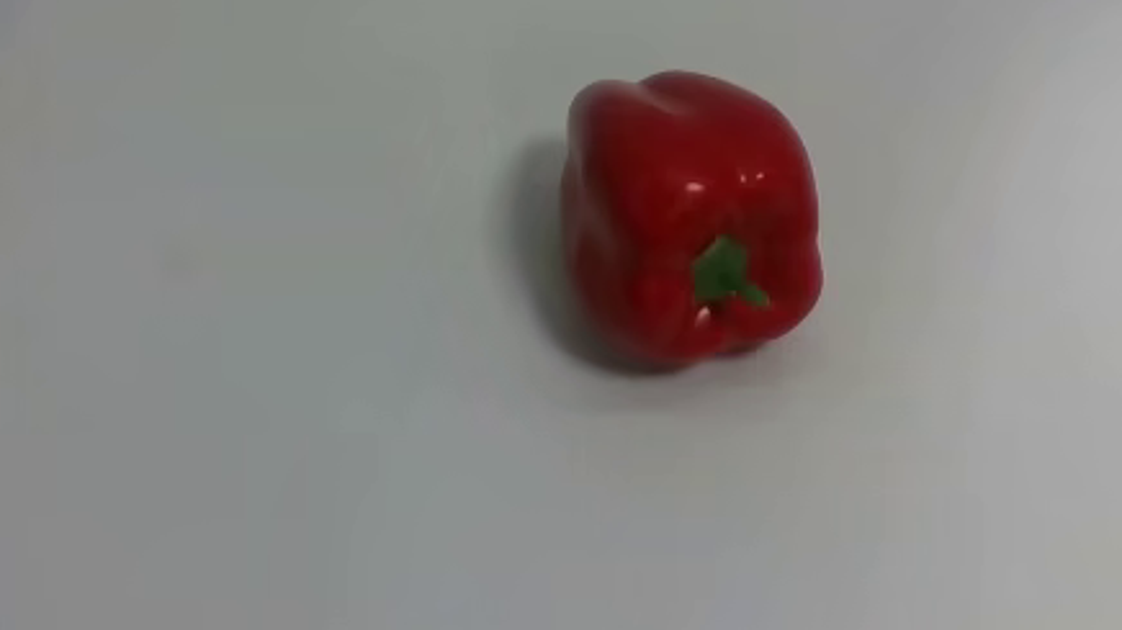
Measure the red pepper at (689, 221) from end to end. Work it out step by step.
Actual size ≈ 8.7 cm
Opposite edges: (677, 72), (701, 359)
Size in pixels = √((701 - 677)² + (359 - 72)²) = 288 px
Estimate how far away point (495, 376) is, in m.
0.451
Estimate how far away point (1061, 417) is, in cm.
44.5
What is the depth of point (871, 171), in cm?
50.4
